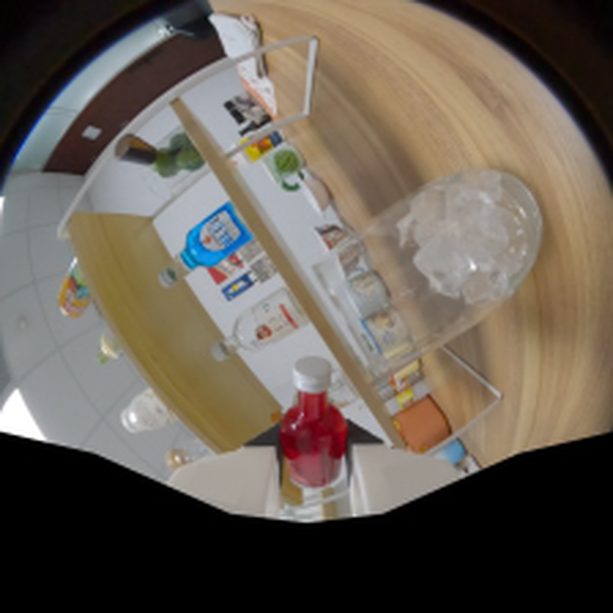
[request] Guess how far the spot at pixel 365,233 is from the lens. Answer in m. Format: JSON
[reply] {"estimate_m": 0.094}
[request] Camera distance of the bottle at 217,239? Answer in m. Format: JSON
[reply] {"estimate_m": 0.171}
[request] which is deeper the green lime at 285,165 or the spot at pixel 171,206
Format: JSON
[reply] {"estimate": "spot at pixel 171,206"}
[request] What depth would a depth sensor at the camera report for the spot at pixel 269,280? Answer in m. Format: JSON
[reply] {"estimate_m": 2.005}
